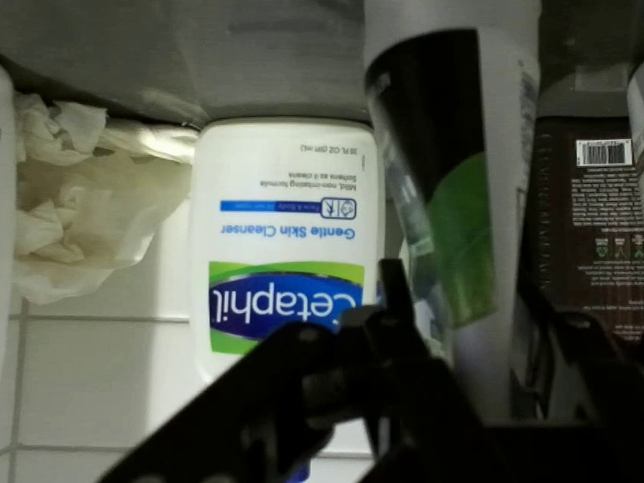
[request] How far into the scene is point (565, 123), counting from the camera?
Options: 0.27 m | 0.07 m | 0.52 m | 0.14 m
[reply] 0.27 m
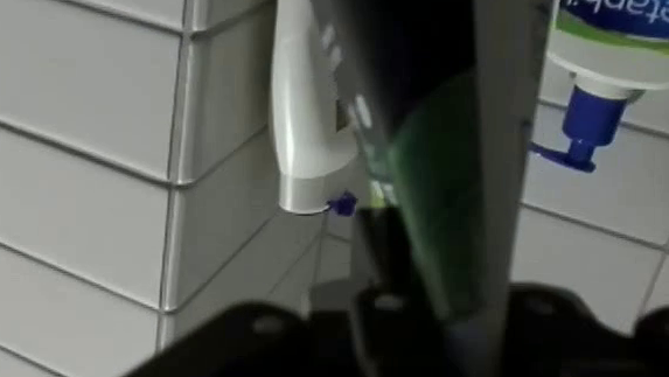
[request] How far into the scene is point (565, 259), counting from the camera?
Options: 0.86 m | 1.21 m | 0.61 m | 0.44 m
[reply] 0.61 m
